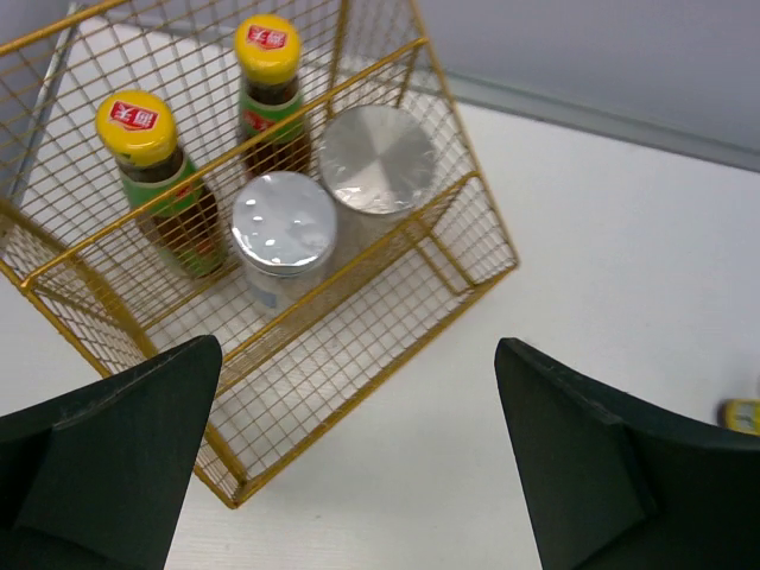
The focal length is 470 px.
From the image, the width of the silver lid @ column 375, row 151 is estimated at 0.07 m.
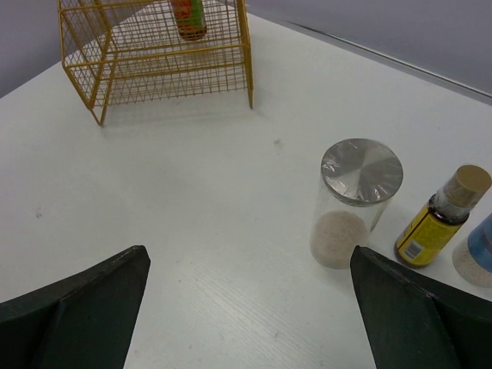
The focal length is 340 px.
From the image, the width of the jar @ column 362, row 172 is estimated at 0.06 m.
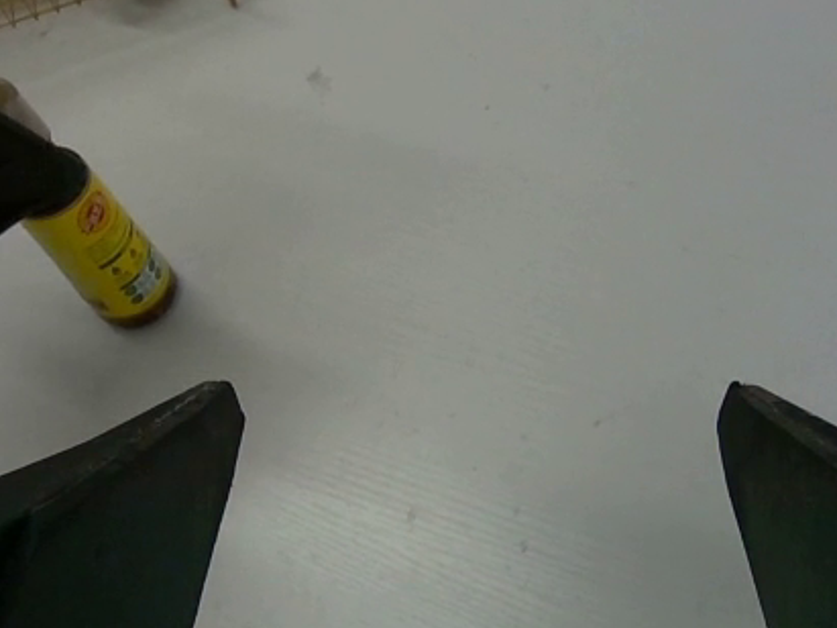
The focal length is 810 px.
From the image, the width of the yellow label @ column 106, row 257 is estimated at 0.04 m.
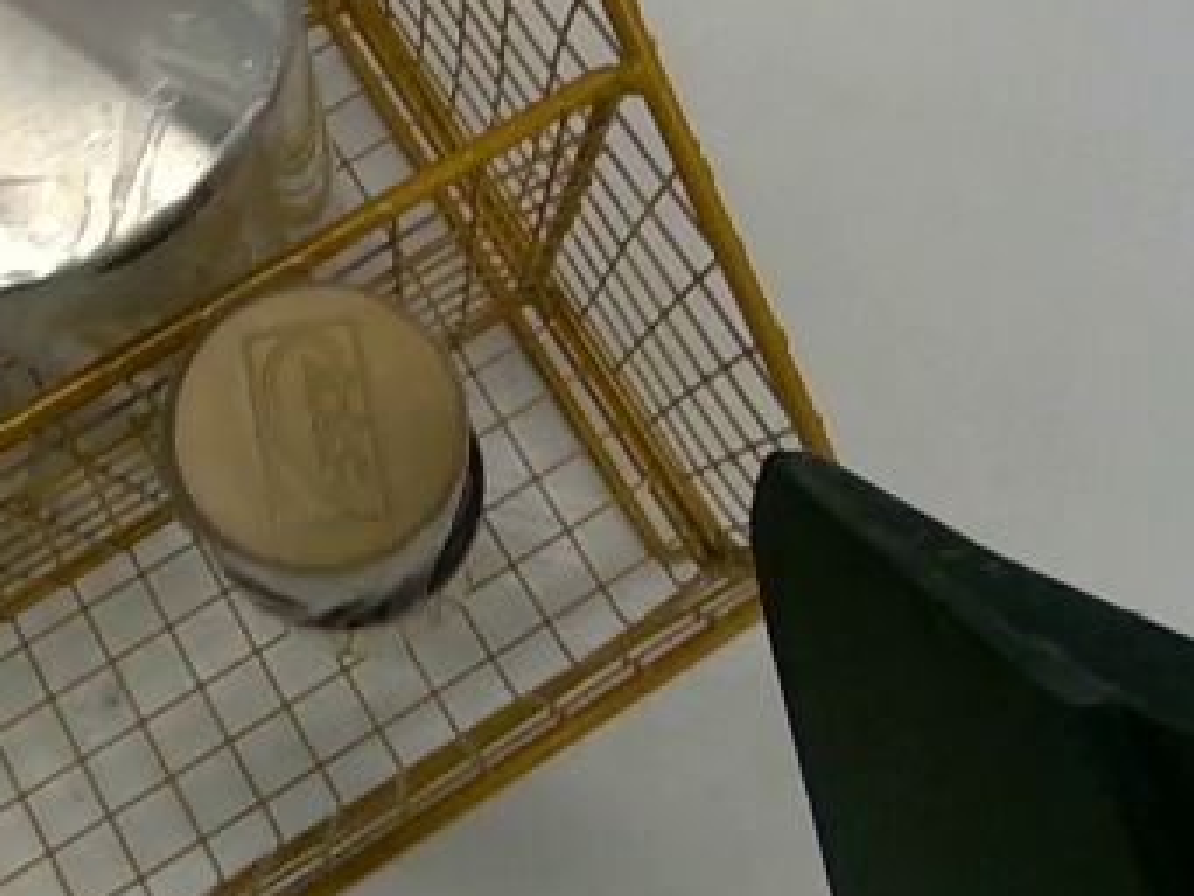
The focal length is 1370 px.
From the image, the width of the round gold cap @ column 316, row 404 is estimated at 0.03 m.
